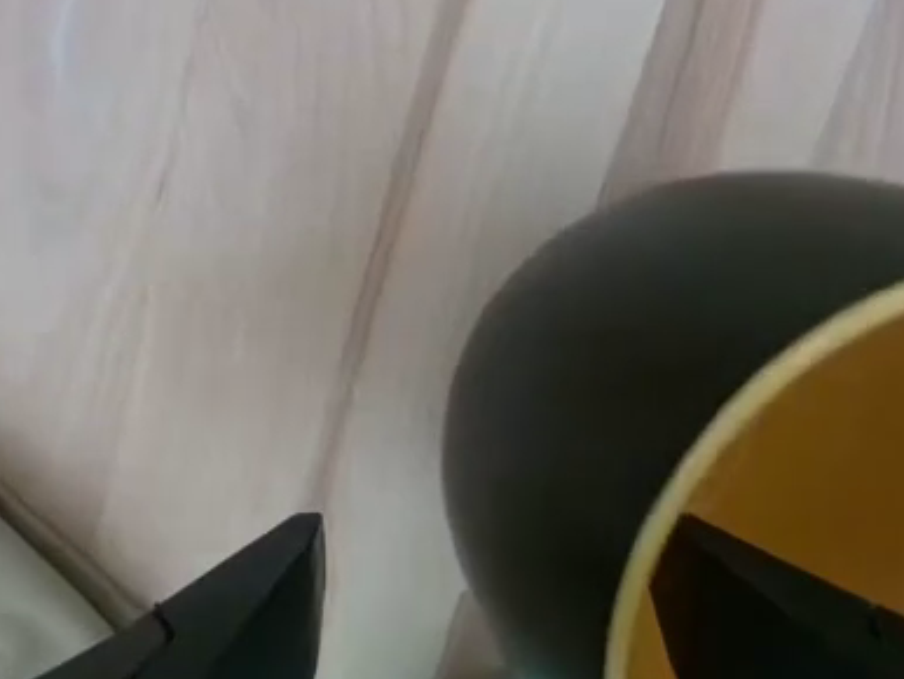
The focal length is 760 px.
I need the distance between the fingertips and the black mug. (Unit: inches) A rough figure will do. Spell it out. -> two inches
